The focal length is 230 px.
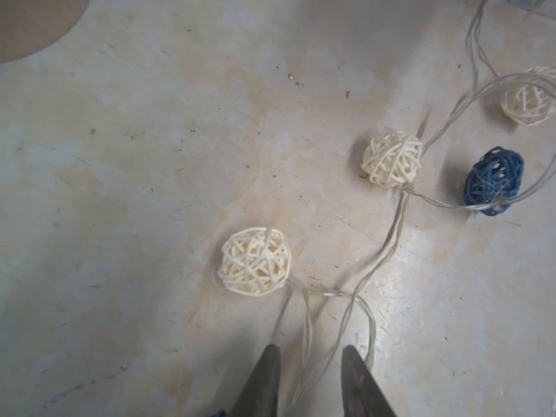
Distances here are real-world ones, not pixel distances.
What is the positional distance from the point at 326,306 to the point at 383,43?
165mm

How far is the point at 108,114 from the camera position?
140 millimetres

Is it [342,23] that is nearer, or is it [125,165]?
[125,165]

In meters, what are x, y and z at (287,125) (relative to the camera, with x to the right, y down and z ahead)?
(0.007, -0.045, 0.140)

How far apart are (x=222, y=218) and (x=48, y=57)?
129 mm

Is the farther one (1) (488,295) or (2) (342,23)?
(2) (342,23)

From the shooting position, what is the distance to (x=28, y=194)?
12.8 cm

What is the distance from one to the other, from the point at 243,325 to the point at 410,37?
204 mm

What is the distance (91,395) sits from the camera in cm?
10.5

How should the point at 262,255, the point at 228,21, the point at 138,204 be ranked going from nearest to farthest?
the point at 262,255
the point at 138,204
the point at 228,21

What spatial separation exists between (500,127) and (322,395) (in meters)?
0.191

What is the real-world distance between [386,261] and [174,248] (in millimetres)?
110

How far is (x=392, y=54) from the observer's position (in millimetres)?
156

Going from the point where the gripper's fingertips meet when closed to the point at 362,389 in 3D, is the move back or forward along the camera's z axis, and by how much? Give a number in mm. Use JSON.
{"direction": "back", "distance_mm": 27}

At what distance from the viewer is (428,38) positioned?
0.161 m

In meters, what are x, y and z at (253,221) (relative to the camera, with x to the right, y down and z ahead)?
(-0.012, 0.007, 0.125)

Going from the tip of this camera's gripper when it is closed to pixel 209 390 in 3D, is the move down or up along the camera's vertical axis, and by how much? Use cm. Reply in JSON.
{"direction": "down", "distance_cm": 2.1}

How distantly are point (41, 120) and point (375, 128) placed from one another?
0.182 metres

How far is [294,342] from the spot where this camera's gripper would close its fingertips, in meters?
0.019

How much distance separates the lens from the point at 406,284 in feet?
0.385

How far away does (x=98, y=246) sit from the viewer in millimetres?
121

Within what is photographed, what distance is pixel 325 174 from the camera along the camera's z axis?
0.435ft

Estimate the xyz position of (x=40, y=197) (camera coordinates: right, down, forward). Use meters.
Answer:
(-0.113, -0.004, 0.127)

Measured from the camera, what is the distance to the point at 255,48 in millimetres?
154

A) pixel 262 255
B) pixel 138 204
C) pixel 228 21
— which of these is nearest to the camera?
pixel 262 255

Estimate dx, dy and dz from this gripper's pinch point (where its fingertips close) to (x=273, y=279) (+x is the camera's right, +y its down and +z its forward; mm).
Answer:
(-12, -26, 11)
